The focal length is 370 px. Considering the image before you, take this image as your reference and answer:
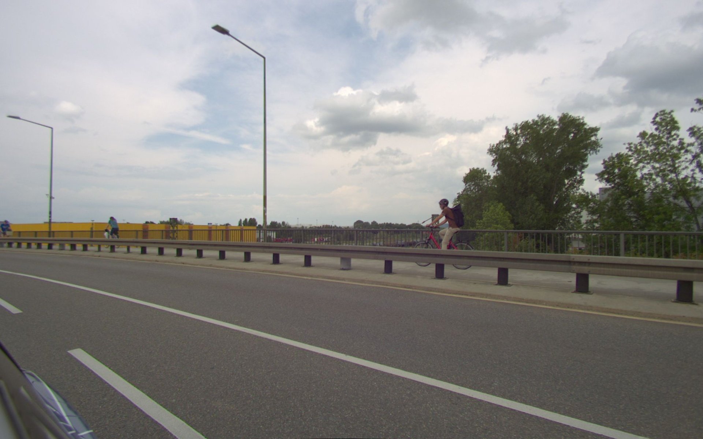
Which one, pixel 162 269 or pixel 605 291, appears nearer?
pixel 605 291

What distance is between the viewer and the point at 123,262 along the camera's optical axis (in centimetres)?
1403

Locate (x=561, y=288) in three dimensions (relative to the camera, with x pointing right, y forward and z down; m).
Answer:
(3.95, 6.70, 1.26)

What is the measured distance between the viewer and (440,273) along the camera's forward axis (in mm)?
8627

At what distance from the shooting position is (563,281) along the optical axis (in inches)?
291

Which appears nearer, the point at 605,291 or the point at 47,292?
the point at 605,291

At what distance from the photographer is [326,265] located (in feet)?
34.6

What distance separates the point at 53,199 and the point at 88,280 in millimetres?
22850

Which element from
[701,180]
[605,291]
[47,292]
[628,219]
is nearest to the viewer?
[605,291]

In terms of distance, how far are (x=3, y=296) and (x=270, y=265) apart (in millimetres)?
5938

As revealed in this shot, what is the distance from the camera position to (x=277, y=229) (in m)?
14.9

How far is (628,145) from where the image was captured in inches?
1247

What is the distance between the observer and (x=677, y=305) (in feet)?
17.4

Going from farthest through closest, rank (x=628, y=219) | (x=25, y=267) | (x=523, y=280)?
(x=628, y=219) > (x=25, y=267) > (x=523, y=280)

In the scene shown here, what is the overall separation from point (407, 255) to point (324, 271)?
234cm

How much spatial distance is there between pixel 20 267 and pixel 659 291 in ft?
60.4

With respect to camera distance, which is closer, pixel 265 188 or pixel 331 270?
pixel 331 270

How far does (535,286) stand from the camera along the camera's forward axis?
685 cm

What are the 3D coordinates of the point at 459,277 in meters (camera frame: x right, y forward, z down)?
(2.50, 8.06, 1.27)

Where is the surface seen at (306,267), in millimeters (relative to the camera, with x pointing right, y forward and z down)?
(-1114, 10268, 1334)

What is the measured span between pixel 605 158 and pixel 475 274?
3387 cm

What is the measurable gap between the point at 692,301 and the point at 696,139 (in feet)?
98.9

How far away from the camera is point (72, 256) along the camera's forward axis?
17178 mm
